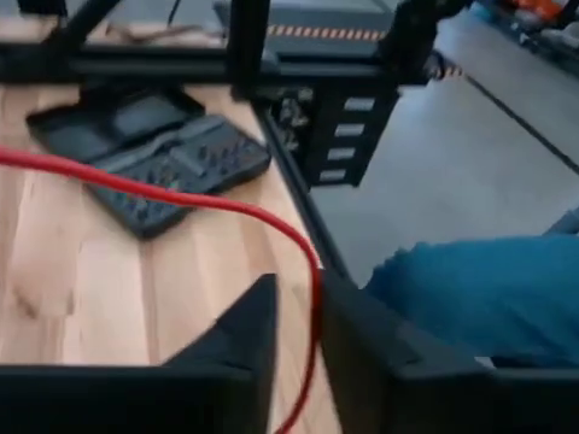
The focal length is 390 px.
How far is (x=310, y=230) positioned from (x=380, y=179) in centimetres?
134.9

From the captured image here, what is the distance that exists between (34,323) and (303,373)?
179 millimetres

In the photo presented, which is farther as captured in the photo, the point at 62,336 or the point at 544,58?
the point at 544,58

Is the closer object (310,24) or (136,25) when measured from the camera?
(136,25)

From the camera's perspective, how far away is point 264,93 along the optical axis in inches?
18.91

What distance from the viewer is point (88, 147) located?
0.350 m

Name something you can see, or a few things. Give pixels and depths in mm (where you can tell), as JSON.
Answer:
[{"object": "black ridged case", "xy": [155, 150], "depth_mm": 348}, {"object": "red cord", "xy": [179, 195]}]

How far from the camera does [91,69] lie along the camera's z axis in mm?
428

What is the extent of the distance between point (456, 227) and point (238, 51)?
129.4cm

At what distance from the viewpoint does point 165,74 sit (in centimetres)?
45.7

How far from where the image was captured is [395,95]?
0.574 meters

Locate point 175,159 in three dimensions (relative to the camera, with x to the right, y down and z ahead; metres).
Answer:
(-0.103, -0.052, 0.348)

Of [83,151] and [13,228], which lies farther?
[83,151]

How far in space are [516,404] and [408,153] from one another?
6.156ft

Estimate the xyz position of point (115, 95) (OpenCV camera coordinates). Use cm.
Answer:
(-18.9, -13.1, 41.2)

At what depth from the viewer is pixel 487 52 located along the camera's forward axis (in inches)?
116.66

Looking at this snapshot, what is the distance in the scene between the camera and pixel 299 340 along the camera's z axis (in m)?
0.274

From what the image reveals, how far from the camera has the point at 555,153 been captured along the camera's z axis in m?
2.090
